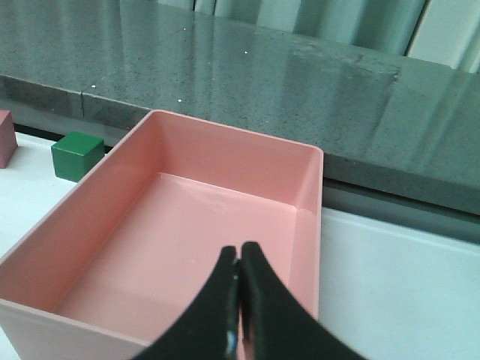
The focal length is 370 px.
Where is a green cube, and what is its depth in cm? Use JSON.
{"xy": [76, 154], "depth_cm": 49.2}
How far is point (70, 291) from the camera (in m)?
0.37
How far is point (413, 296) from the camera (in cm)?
44.9
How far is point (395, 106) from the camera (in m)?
0.70
